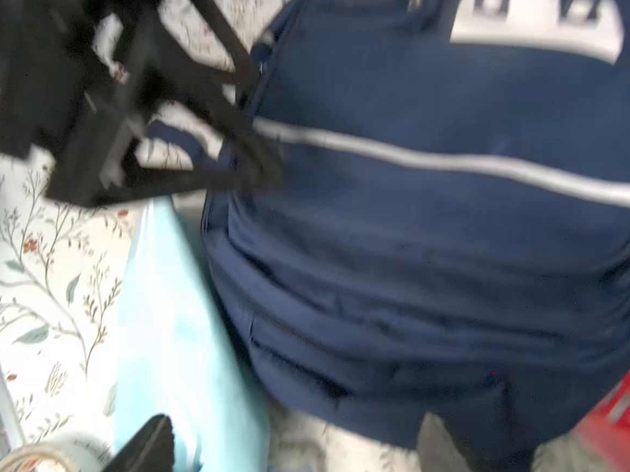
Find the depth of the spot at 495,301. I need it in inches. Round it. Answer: 8in, roughly.
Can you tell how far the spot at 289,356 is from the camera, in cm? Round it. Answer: Somewhere near 21cm.
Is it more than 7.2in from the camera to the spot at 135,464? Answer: no
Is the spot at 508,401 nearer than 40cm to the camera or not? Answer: yes
